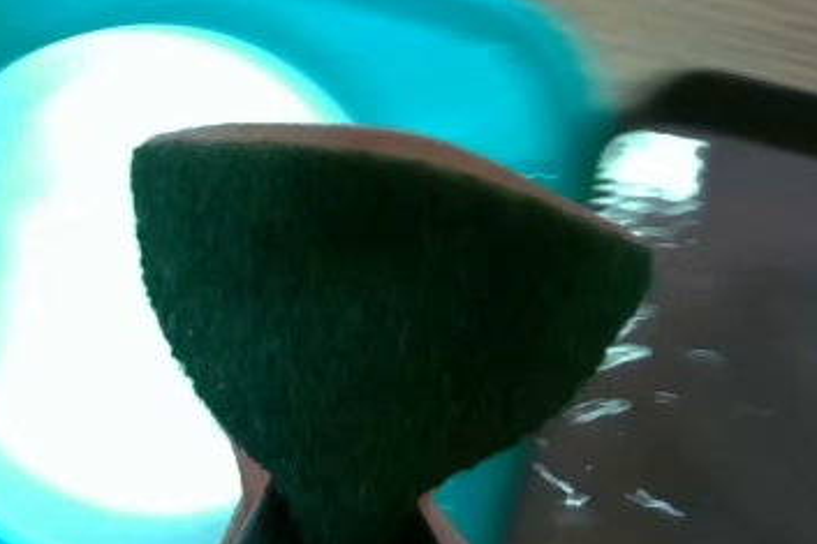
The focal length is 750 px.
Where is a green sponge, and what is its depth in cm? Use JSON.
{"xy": [394, 297], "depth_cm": 6.4}
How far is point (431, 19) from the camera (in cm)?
25.8
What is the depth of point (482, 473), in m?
0.252
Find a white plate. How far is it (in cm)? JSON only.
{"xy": [70, 440], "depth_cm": 27.8}
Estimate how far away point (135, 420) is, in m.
0.274
